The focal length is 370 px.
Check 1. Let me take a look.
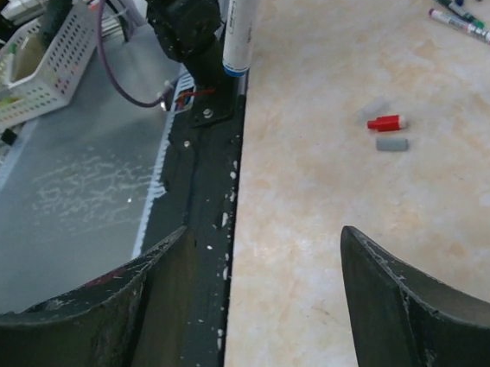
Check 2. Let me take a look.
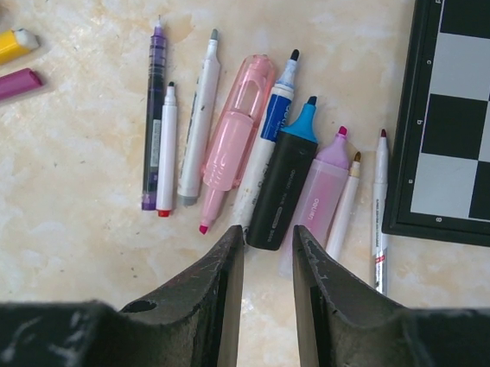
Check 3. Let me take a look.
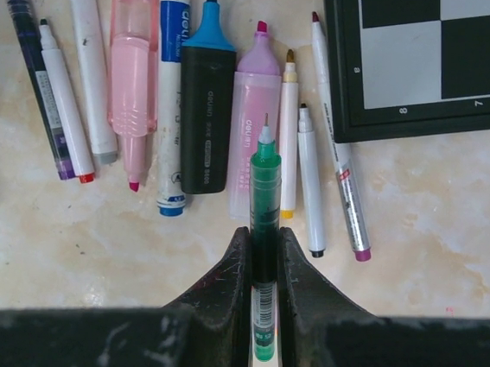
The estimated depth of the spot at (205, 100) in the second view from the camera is 0.236 m.
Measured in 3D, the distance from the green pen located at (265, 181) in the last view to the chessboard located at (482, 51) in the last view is 0.129 m.
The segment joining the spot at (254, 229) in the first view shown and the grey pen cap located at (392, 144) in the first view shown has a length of 0.167 m.
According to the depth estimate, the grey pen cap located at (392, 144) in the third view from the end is 0.369 m from the camera.
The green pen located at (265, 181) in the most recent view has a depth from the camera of 0.111 m.
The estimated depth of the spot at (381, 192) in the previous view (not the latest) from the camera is 0.231 m.
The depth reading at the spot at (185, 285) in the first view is 0.132 m.
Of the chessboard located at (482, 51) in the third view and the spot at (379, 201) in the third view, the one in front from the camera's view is the chessboard located at (482, 51) in the third view.
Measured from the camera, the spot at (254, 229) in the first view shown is 0.399 m away.
